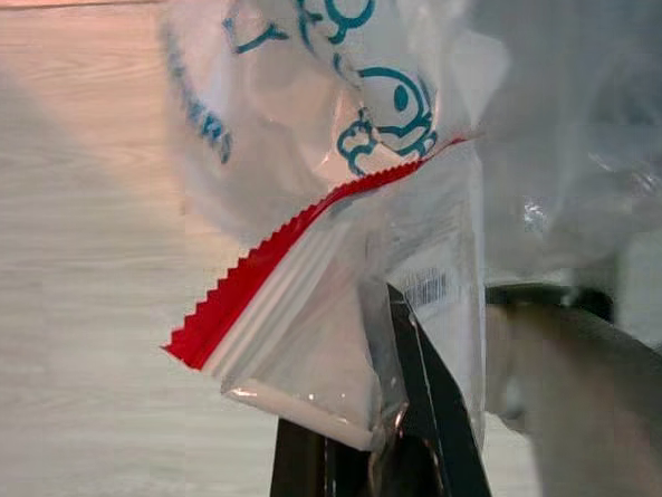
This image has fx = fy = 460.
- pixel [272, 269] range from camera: 8 centimeters.
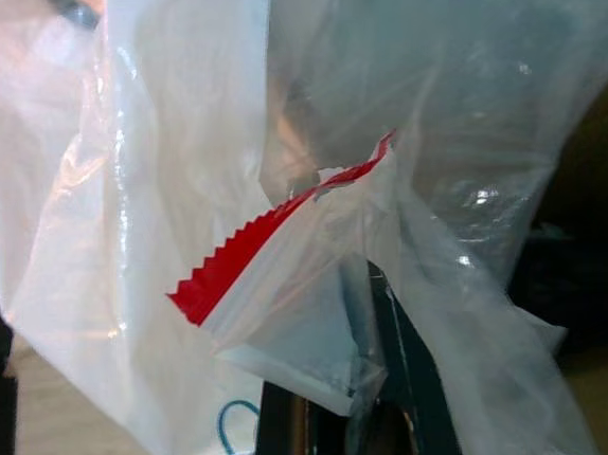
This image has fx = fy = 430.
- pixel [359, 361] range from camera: 7 centimeters.
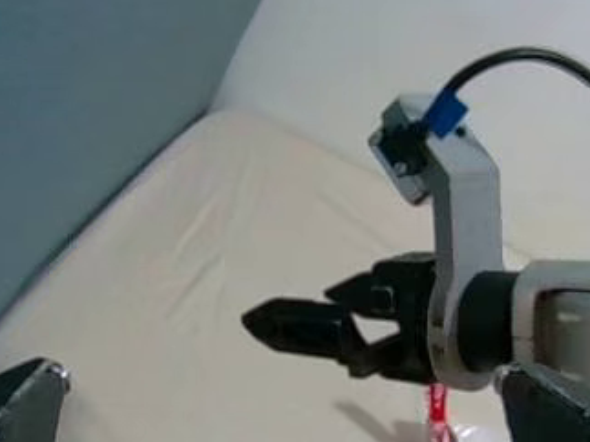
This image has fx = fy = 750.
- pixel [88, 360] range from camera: 60 centimeters.
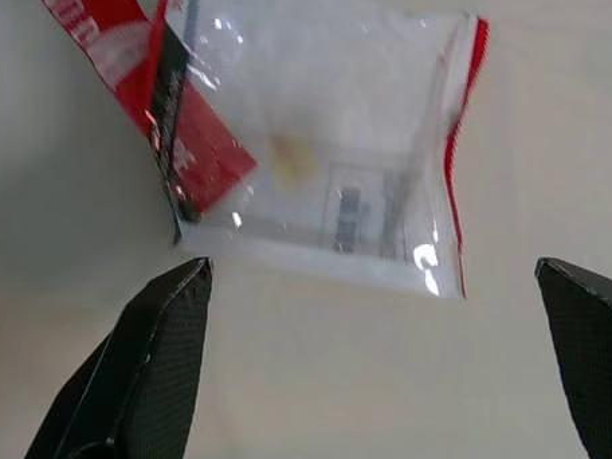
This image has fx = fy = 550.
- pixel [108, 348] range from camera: 8 centimeters.
